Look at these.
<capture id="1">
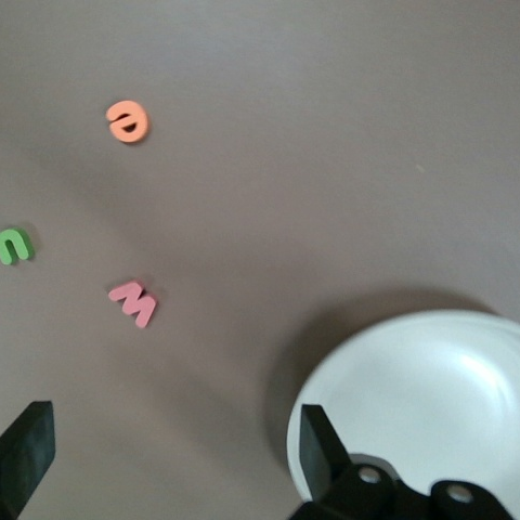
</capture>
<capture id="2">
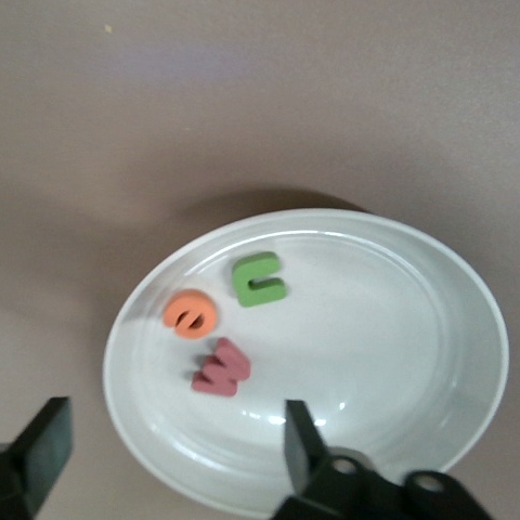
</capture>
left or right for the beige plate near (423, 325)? right
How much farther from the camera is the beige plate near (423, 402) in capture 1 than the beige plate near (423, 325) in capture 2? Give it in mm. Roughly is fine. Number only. 88
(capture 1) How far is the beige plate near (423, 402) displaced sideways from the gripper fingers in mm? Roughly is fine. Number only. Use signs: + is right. 167
